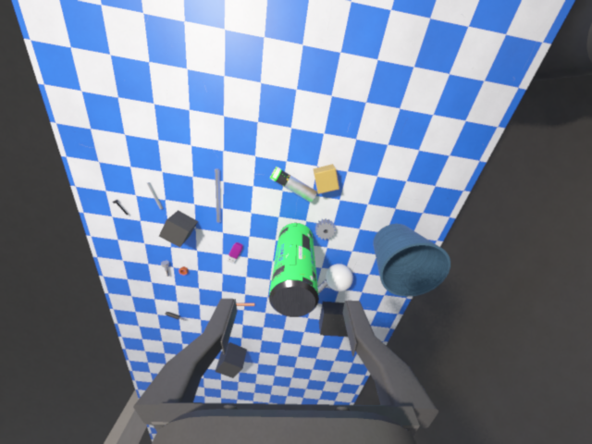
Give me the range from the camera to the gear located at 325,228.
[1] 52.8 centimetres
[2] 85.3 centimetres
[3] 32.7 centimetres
[3] 32.7 centimetres
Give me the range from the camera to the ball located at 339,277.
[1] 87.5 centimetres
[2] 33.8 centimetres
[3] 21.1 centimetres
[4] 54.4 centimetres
[2] 33.8 centimetres
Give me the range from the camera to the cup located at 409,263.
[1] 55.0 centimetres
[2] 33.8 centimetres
[2] 33.8 centimetres
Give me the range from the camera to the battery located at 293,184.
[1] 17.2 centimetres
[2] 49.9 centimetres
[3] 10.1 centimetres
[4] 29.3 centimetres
[4] 29.3 centimetres
